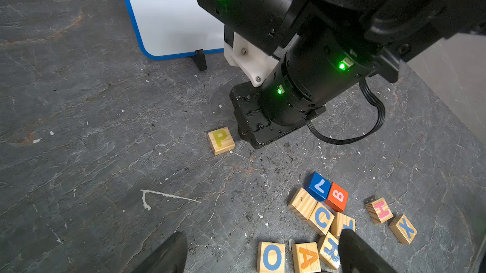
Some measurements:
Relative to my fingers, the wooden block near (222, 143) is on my left.
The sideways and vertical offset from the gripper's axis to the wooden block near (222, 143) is 0.057 m left and 0.034 m down.
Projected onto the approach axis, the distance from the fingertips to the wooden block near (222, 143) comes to 0.167 m.
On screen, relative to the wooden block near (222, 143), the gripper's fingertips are lower.
